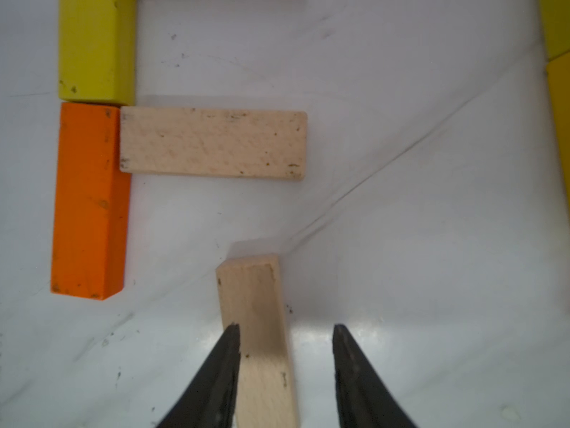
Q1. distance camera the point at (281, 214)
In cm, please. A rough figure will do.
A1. 12

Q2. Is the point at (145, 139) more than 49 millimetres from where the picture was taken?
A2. yes

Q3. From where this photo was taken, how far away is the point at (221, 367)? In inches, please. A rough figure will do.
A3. 3

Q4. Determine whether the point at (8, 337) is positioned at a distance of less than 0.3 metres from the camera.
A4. yes

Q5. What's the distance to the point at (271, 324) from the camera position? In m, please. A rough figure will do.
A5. 0.11

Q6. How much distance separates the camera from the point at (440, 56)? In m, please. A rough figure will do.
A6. 0.11

